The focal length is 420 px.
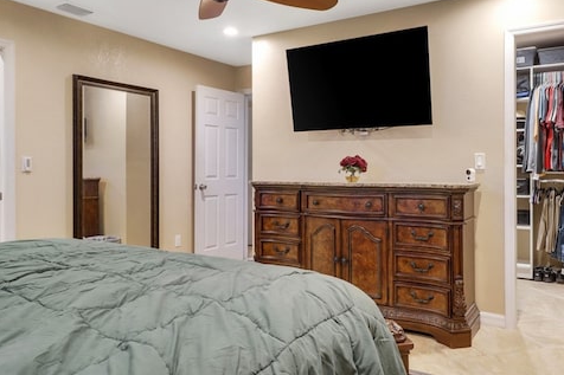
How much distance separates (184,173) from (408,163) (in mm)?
2580

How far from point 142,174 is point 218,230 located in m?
1.07

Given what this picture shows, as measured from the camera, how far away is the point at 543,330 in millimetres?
2871

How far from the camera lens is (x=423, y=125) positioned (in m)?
3.28

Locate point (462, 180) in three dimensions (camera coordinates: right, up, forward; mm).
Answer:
(1366, 54, 3101)

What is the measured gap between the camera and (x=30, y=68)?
3.60 meters

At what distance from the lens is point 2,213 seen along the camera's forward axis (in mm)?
3452

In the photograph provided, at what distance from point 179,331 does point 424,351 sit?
221cm

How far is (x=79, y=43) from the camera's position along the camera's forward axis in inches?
155

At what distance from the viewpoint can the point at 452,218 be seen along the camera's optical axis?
106 inches

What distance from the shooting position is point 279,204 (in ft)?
11.4

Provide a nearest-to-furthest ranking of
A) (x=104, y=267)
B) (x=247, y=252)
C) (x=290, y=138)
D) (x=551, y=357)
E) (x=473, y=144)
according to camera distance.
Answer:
(x=104, y=267) < (x=551, y=357) < (x=473, y=144) < (x=290, y=138) < (x=247, y=252)

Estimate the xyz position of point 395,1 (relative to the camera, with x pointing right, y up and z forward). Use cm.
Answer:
(88, 144, 325)

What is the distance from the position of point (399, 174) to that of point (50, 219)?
2941 millimetres

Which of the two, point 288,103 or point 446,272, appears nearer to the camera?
point 446,272

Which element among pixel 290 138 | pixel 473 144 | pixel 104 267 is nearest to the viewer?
pixel 104 267

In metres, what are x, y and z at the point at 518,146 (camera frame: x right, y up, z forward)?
(2.48, 0.44, 4.26)

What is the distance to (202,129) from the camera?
477 centimetres

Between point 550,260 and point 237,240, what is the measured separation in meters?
3.53

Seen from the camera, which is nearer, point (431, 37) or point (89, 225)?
point (431, 37)

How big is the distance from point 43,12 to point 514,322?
4.43m

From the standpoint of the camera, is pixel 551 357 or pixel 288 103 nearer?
pixel 551 357

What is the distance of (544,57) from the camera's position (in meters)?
3.92
